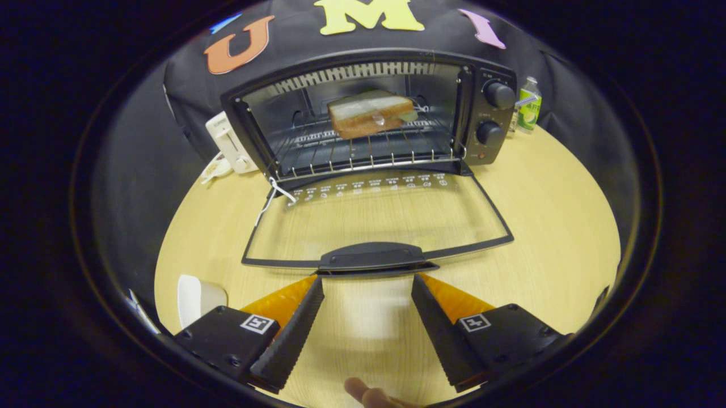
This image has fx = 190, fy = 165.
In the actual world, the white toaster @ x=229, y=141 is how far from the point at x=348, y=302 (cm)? about 33.1 cm
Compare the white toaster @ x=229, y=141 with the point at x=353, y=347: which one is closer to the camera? the point at x=353, y=347
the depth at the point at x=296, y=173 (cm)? about 21.8 cm
